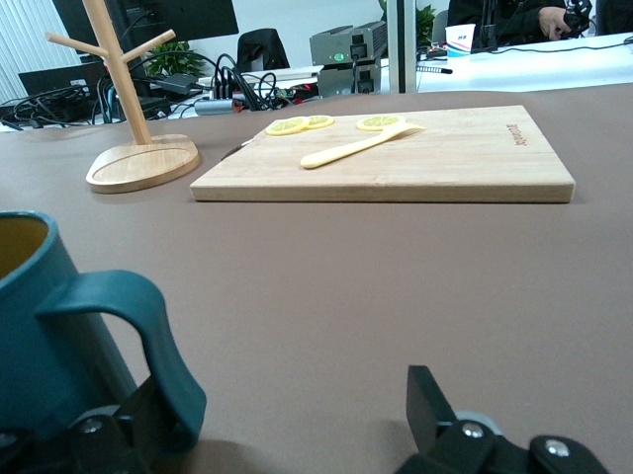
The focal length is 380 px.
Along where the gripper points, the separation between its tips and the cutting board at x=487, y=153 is 0.190 m.
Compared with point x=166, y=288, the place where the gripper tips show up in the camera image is lower.
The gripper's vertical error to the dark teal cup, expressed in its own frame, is 0.032 m up.
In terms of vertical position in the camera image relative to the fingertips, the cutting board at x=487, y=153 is further up.
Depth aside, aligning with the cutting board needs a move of 0.160 m right and 0.125 m up.
